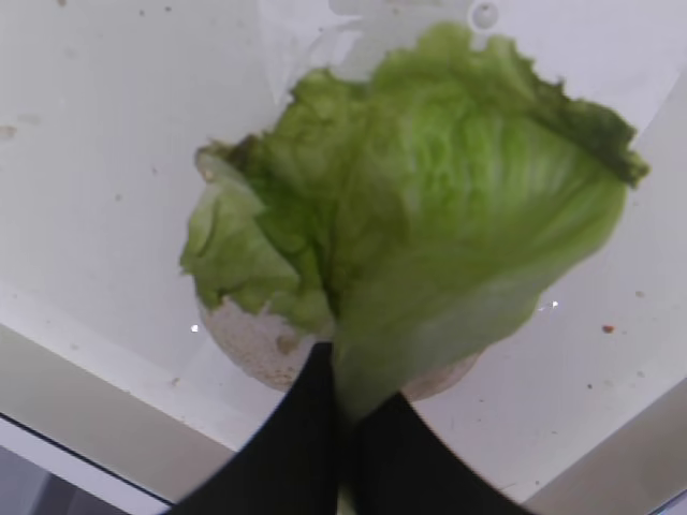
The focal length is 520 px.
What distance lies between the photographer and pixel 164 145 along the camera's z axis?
15.1cm

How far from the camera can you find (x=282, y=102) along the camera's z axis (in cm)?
14.2

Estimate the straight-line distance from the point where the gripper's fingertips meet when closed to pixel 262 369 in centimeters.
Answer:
5.0

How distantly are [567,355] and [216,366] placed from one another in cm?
11.7

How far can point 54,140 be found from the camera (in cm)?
15.5

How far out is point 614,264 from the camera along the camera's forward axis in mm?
150

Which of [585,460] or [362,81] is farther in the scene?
[585,460]

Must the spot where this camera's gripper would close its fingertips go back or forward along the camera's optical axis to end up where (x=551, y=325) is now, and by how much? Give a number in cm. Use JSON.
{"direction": "forward", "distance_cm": 4.2}

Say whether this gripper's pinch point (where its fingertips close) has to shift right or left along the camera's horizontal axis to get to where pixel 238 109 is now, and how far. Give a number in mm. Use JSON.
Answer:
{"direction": "left", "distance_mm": 29}

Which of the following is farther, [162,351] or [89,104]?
[162,351]

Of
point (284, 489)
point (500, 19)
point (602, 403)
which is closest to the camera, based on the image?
point (284, 489)

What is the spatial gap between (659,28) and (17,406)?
21.9cm

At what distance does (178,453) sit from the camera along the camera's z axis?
7.63 inches

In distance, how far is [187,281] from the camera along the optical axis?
0.170m

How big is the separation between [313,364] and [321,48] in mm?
80

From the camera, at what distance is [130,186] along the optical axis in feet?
0.520

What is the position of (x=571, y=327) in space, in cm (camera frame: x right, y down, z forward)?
(6.9, 2.6, 16.1)

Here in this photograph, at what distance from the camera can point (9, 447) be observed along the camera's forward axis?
22.4cm

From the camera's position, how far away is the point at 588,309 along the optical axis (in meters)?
0.157

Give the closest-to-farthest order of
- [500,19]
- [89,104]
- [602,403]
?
[500,19] < [89,104] < [602,403]

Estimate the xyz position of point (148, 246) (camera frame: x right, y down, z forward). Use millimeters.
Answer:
(-63, 2, 167)

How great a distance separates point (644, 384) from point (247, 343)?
4.91 inches

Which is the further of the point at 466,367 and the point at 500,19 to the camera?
the point at 466,367

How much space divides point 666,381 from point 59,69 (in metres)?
0.202

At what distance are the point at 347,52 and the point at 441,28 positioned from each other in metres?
0.024

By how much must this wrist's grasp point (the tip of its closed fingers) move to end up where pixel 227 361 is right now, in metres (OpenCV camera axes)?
(-0.042, 0.009, 0.064)

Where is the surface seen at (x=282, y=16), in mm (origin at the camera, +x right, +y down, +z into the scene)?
(-16, -57, 133)
